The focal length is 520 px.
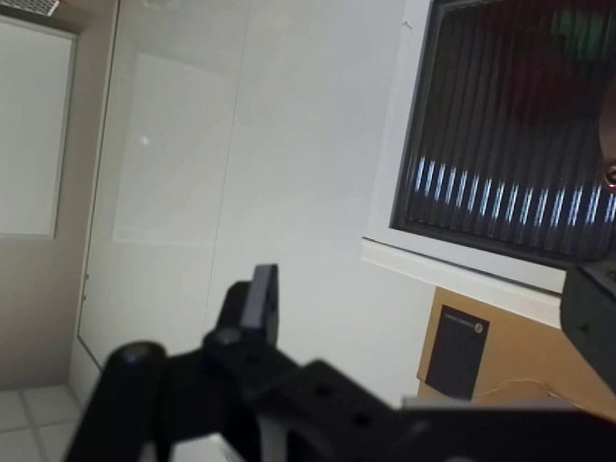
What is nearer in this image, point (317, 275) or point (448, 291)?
point (448, 291)

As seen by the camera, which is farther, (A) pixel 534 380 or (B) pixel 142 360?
(A) pixel 534 380

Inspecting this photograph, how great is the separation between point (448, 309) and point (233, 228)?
3.053 ft

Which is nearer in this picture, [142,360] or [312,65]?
[142,360]

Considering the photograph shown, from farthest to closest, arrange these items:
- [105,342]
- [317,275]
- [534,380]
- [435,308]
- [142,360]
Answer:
1. [105,342]
2. [317,275]
3. [435,308]
4. [534,380]
5. [142,360]

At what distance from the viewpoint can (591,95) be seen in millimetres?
334

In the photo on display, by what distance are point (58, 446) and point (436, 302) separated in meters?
1.970

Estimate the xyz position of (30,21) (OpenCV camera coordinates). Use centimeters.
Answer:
(-111.3, -84.1, 209.2)

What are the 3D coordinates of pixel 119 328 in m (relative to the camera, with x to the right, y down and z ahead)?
(-0.687, 0.357, 1.919)

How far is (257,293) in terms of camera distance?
0.450 ft

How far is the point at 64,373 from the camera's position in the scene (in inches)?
92.57

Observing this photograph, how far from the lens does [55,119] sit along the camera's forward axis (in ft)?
7.204

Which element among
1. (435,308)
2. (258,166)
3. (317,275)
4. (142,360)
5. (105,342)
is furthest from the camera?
(105,342)

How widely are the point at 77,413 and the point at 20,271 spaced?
63.4 cm

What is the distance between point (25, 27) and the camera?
208.4cm

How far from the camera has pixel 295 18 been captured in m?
1.181

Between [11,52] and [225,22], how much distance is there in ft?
3.673

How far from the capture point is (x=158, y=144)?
5.929 feet

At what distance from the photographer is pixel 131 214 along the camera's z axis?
6.391ft

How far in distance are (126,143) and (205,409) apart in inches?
82.88

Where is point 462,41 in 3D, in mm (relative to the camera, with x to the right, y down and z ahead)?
(126, -156, 420)

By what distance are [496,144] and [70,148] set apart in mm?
2200

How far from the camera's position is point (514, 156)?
14.75 inches
